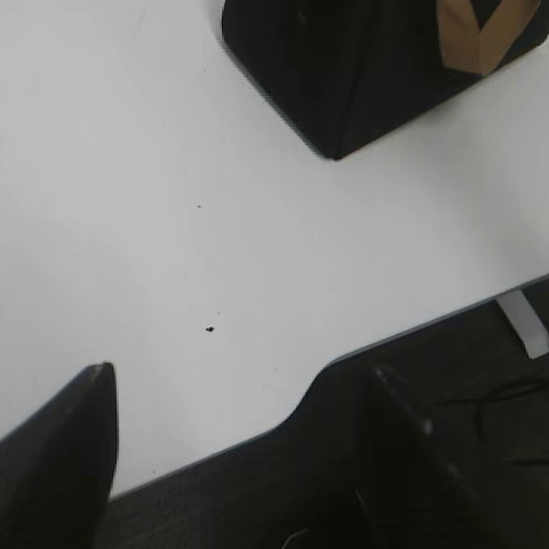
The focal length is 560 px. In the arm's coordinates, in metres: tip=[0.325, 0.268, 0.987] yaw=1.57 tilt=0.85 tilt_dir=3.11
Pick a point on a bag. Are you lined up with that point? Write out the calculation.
Bag: pixel (351, 69)
Going straight down, the gripper lands at: (216, 496)
Gap right in the image ≈ 0.081 m
Gap up in the image ≈ 0.246 m
Image right, in the arm's axes = (cos(yaw), sin(yaw)) = (cos(1.57), sin(1.57)) = (0.001, 1.000)
Image up, in the arm's axes = (-sin(yaw), cos(yaw)) = (-1.000, 0.001)
Move = gap right × image right + gap up × image up = 0.081 × (0.001, 1.000) + 0.246 × (-1.000, 0.001) = (-0.246, 0.081) m
Goal = tip + move = (0.325, 0.268) + (-0.246, 0.081) = (0.079, 0.349) m
Length of the move = √((-0.246)² + 0.081²) = 0.259 m
Lined up (within 0.02 m)? 0.259 ≥ 0.02, so no
